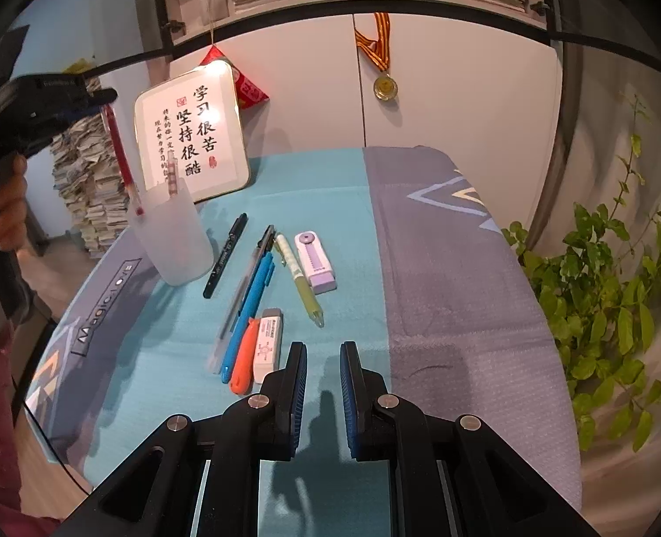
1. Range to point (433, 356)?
17.8 cm
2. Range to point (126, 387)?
17.2 cm
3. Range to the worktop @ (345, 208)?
33.1 cm
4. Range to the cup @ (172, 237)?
22.8 cm
